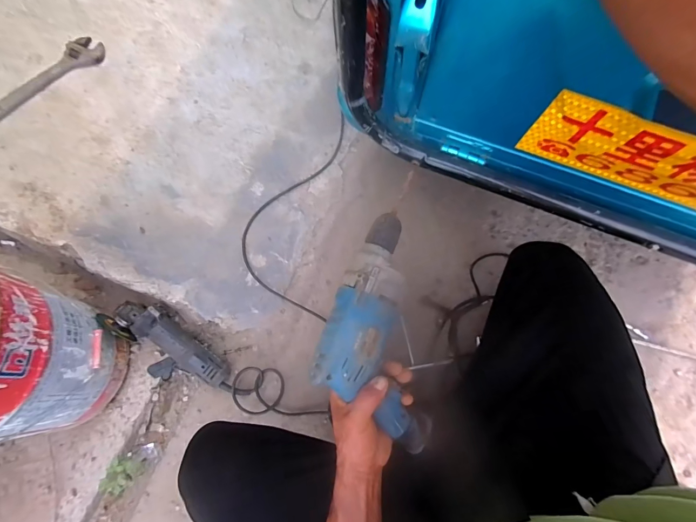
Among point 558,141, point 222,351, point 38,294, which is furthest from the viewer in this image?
point 222,351

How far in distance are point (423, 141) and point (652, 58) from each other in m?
0.292

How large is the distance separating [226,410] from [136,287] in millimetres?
348

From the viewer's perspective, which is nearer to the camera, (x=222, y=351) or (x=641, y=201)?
(x=641, y=201)

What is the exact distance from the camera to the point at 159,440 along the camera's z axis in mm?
768

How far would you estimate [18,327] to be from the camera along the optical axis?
0.503 m

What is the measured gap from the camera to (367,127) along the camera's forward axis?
451mm

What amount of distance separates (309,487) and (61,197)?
2.677 feet

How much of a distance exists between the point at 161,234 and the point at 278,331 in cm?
35.1

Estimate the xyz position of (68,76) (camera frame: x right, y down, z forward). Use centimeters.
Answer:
(-67.4, -44.3, 80.4)

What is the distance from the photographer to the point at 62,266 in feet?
2.725

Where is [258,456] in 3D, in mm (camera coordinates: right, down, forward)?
(-137, 300, 507)

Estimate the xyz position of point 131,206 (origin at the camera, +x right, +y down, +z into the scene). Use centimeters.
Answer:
(-50.8, -12.7, 78.0)

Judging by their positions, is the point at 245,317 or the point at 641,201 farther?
the point at 245,317

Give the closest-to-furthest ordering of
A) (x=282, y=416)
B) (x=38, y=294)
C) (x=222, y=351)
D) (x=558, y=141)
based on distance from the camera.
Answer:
(x=558, y=141) → (x=38, y=294) → (x=282, y=416) → (x=222, y=351)

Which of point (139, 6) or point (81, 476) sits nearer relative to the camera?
point (81, 476)

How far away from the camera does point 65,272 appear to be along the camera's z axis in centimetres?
83.0

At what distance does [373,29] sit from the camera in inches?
14.14

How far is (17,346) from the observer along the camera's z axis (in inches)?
19.53

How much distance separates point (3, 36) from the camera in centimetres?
80.2

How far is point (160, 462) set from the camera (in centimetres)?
73.8

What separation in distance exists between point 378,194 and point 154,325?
597 millimetres

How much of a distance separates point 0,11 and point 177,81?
446mm
